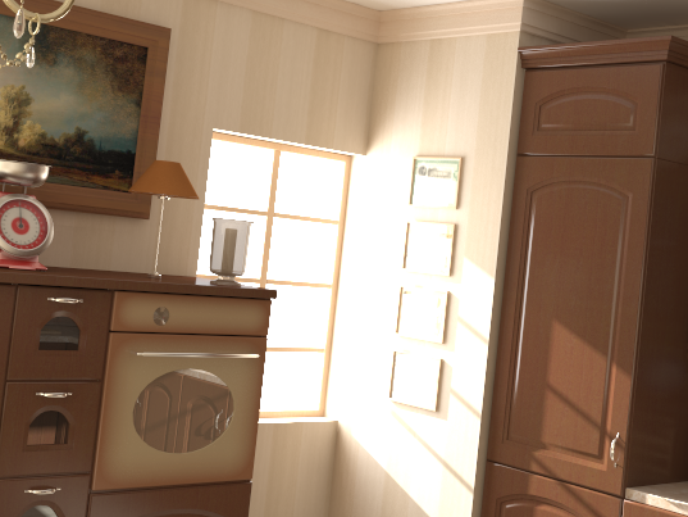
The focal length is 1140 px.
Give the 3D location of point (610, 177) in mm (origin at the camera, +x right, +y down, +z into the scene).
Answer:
(905, -274, 3817)

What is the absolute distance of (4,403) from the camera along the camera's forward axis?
329 centimetres

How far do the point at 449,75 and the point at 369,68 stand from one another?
0.44 metres

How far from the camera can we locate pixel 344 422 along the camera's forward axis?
4.71 metres

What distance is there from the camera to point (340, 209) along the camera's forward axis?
4781 millimetres

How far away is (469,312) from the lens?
4220 mm

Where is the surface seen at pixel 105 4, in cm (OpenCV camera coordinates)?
(-82, -87, 390)

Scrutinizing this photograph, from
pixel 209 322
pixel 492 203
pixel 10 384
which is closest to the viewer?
pixel 10 384

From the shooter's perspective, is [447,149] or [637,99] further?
[447,149]

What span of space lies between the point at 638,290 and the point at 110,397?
5.61 feet

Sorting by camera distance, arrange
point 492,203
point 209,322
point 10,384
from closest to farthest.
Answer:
1. point 10,384
2. point 209,322
3. point 492,203

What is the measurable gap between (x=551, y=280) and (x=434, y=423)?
0.75 m

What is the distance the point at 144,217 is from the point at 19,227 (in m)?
0.66

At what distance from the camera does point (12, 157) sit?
3717 millimetres

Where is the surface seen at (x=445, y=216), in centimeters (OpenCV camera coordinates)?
(39, -16, 435)

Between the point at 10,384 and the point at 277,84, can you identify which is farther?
the point at 277,84

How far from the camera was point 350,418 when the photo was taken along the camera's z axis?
468cm

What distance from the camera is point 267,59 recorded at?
4361mm

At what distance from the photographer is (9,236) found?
342 centimetres

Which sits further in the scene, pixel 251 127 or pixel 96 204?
pixel 251 127

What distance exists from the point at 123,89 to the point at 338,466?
179 centimetres

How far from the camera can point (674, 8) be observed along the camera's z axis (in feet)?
13.2

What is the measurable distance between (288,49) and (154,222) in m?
0.89
